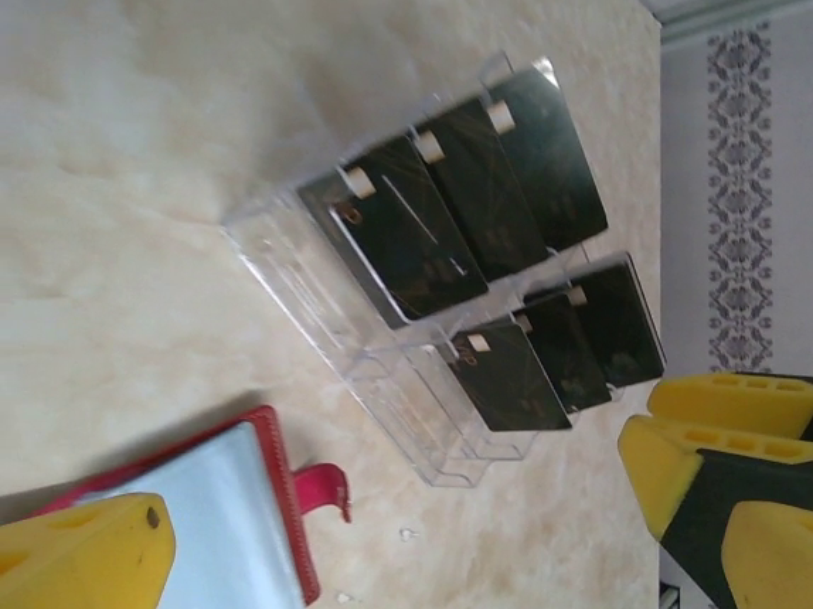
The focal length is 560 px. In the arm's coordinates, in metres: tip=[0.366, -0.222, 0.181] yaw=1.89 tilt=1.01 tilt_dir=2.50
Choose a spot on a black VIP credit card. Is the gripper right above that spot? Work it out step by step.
Black VIP credit card: pixel (499, 370)
Going straight down, the gripper lands at: (74, 432)
Offset right in the image ≈ 0.183 m
Offset up in the image ≈ 0.019 m
Image right, in the arm's axes = (cos(yaw), sin(yaw)) = (cos(1.89), sin(1.89)) = (-0.314, 0.949)
Image up, in the arm's axes = (-sin(yaw), cos(yaw)) = (-0.949, -0.314)
Move = offset right × image right + offset up × image up = 0.183 × (-0.314, 0.949) + 0.019 × (-0.949, -0.314) = (-0.075, 0.168) m
Goal = tip + move = (0.366, -0.222) + (-0.075, 0.168) = (0.291, -0.054) m
Distance to move = √((-0.075)² + 0.168²) = 0.184 m
Lined up (within 0.02 m)? 0.184 ≥ 0.02, so no
